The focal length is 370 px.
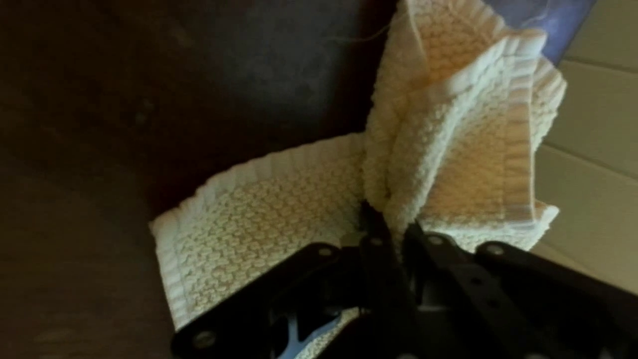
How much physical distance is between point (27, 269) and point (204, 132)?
0.231 feet

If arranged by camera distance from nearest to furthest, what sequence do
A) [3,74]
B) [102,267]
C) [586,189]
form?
[3,74], [102,267], [586,189]

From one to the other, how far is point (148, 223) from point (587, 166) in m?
0.345

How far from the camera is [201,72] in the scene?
0.116 metres

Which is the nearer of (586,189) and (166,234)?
(166,234)

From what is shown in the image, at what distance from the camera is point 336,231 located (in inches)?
6.16

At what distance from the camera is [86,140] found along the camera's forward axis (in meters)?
0.108

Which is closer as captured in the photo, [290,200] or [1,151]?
[1,151]

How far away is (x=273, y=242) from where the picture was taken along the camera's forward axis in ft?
0.483

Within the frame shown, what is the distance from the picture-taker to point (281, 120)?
0.458ft

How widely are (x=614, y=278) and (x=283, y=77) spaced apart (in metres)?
0.310

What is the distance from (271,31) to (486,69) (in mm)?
82

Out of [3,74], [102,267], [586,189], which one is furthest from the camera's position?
[586,189]

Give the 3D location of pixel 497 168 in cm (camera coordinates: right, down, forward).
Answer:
(7.2, -0.5, 15.0)

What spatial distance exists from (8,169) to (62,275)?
1.61 inches

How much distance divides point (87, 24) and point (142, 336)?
0.397 feet

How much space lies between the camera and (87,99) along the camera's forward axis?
104mm

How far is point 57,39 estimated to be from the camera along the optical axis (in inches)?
3.72

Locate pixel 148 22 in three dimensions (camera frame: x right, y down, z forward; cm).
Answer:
(-4.8, -4.4, 10.3)

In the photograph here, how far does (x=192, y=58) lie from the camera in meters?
0.112

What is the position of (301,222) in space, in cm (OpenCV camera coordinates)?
(-0.8, 1.7, 15.0)

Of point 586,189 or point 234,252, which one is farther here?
point 586,189

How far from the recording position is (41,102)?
9.9 cm
